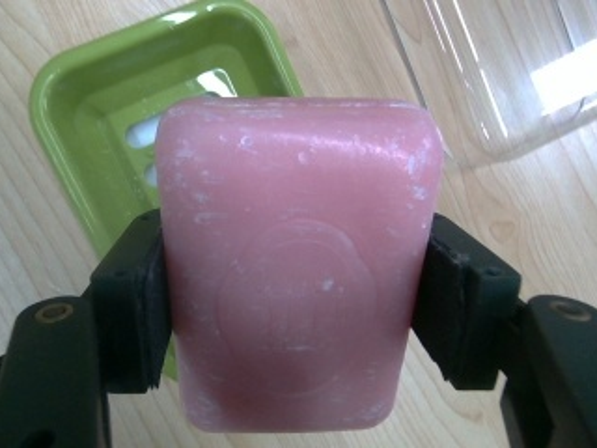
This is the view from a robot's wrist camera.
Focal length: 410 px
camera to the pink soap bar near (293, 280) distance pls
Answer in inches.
It's roughly 3.0 in from the lens.

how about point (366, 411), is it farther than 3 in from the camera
yes

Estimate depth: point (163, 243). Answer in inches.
It's roughly 3.1 in from the lens.

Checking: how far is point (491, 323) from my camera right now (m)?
0.075 m or so.

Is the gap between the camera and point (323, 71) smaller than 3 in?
no

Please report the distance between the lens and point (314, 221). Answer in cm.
I'd say 7.3 cm.

